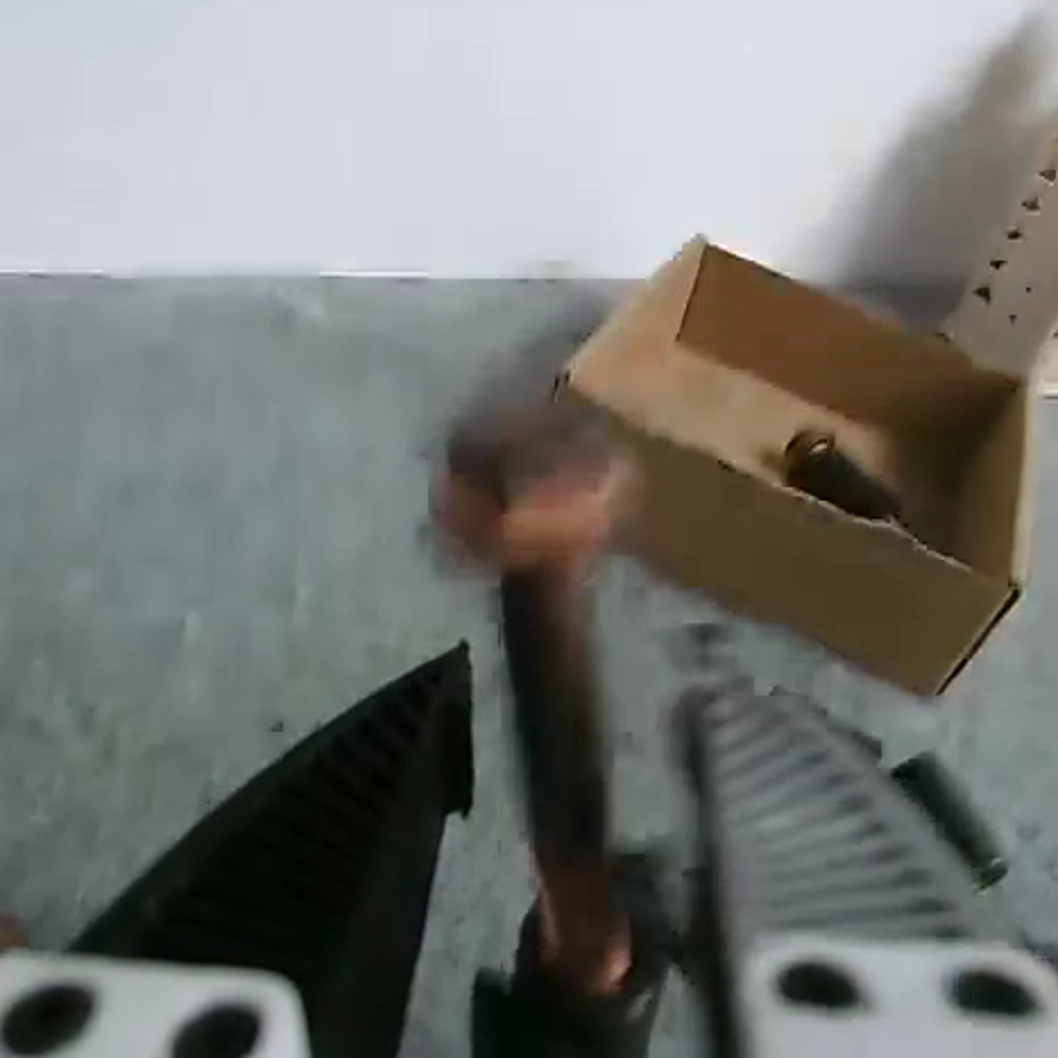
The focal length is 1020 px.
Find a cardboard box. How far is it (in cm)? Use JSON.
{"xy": [726, 356], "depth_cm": 45.7}
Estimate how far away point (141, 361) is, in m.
0.360
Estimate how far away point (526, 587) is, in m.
0.094
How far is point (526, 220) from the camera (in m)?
0.459
